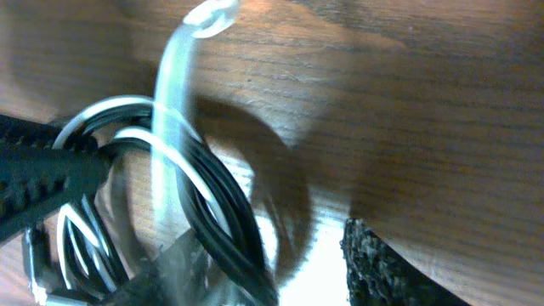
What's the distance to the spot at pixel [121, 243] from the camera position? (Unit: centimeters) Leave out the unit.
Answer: 14.4
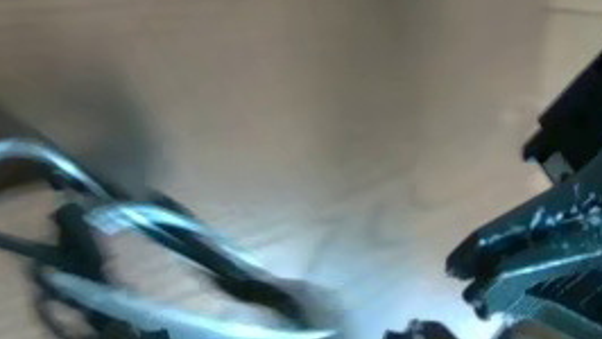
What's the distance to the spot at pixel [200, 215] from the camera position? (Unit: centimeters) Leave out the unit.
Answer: 36.8
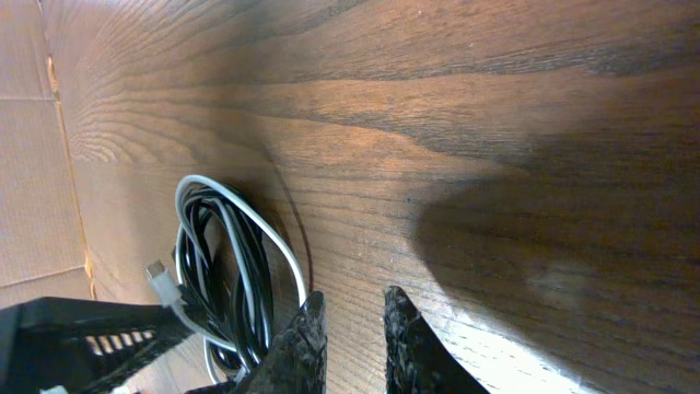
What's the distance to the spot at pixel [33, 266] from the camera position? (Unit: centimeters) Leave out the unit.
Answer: 75.3
